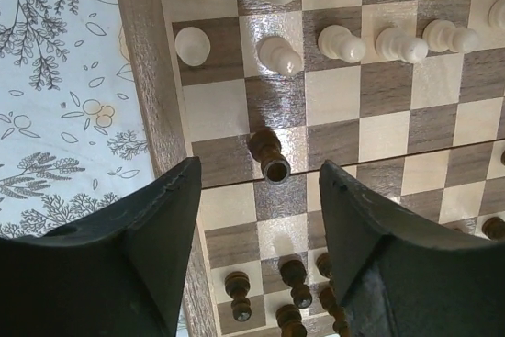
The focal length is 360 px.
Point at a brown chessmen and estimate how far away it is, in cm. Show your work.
Pixel: (293, 272)
Opposite edges: (289, 260), (305, 308)
Apparent size = √((305 - 289)² + (308 - 260)²) = 51 px
Actual size ≈ 2.9 cm
Distance from the camera = focal length × actual size / apparent size = 360 × 2.9 / 51 = 20.5 cm
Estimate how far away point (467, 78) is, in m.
0.202
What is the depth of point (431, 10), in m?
0.183
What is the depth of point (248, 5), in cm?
16.5
